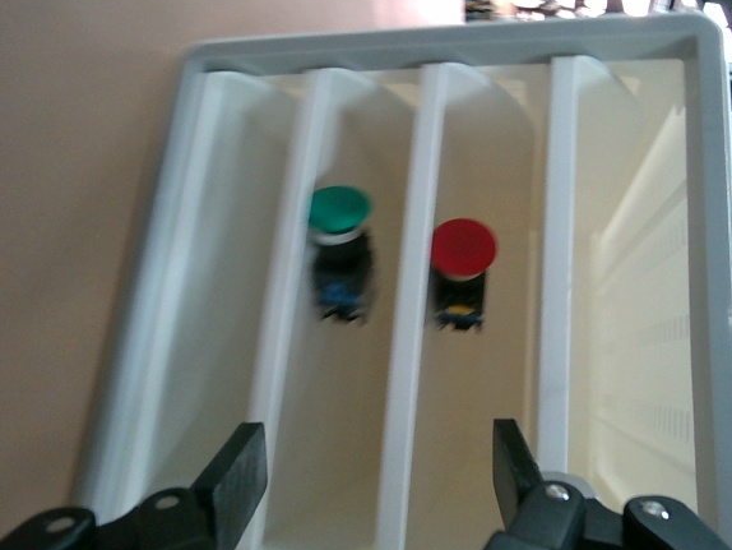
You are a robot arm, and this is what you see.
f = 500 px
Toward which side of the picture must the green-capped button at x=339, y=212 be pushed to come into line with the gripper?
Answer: Right
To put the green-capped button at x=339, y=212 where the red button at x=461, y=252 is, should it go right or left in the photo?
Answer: Right
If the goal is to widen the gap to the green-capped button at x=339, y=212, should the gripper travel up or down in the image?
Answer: Down
